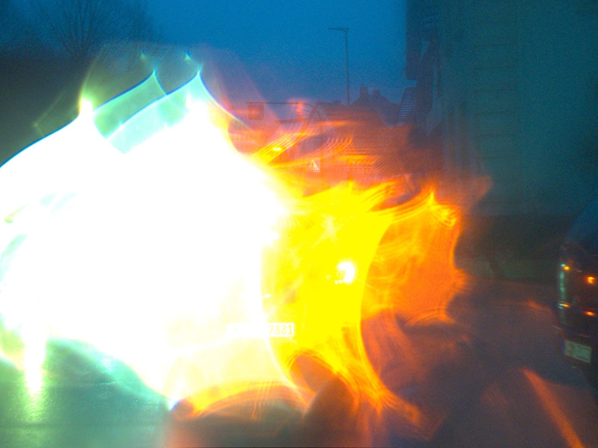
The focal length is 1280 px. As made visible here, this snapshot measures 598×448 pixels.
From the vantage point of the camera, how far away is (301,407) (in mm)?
9625

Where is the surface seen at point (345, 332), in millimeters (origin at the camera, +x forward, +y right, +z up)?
(9685, 353, -813)

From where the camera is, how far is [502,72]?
2154 cm

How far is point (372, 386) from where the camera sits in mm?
9702

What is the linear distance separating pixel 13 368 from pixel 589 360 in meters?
10.5

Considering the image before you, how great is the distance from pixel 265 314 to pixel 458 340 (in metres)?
4.29

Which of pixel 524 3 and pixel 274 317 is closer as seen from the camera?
pixel 274 317

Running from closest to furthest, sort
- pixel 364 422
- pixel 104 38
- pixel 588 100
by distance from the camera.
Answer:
pixel 364 422 → pixel 588 100 → pixel 104 38

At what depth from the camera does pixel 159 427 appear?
9167mm

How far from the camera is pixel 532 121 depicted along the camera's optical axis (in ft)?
70.6

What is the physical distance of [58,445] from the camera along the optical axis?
7.92m

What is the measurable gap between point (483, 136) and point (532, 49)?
82.5 inches

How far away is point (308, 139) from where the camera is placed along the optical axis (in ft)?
224

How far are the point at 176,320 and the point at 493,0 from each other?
1340 centimetres

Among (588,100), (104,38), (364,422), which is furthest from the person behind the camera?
(104,38)

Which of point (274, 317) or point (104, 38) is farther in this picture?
point (104, 38)

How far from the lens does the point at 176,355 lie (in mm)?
9610

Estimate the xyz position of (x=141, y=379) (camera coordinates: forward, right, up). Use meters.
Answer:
(9.54, -1.18, -1.15)

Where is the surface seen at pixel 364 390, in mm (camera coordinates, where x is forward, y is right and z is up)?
(9747, 496, -1258)

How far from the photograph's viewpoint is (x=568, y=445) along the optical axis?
7647mm

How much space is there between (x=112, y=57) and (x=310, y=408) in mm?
44564

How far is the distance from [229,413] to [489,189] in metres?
13.1

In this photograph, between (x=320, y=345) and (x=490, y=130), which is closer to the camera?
(x=320, y=345)
